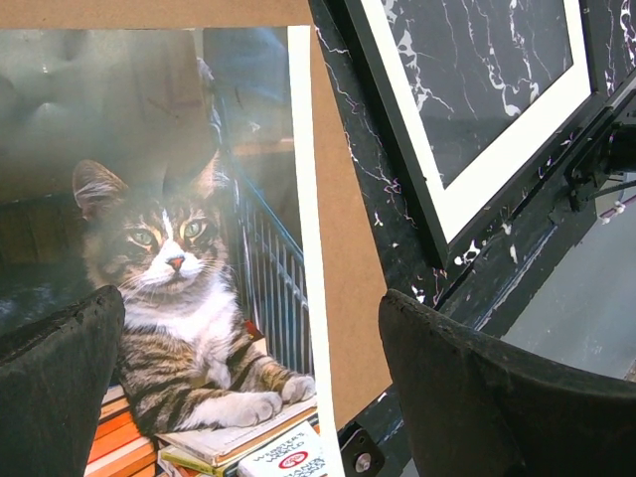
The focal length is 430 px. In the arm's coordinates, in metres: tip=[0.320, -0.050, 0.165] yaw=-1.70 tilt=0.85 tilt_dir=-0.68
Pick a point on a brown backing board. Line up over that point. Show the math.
Brown backing board: at (356, 288)
Going straight down, the gripper lands at: (134, 233)
Gap right in the picture ≈ 0.193 m
Gap up in the picture ≈ -0.065 m
Picture right, in the arm's axes = (cos(yaw), sin(yaw)) = (cos(-1.70), sin(-1.70)) = (-0.129, -0.992)
Picture up, in the arm's axes = (-sin(yaw), cos(yaw)) = (0.992, -0.129)
Move = gap right · picture right + gap up · picture up = 0.193 · (-0.129, -0.992) + (-0.065) · (0.992, -0.129) = (-0.089, -0.183) m
Target = tip + move = (0.320, -0.050) + (-0.089, -0.183) = (0.231, -0.233) m
Distance to move = √((-0.089)² + (-0.183)²) = 0.203 m
Lined up before moving (within 0.02 m)? 0.203 ≥ 0.02, so no
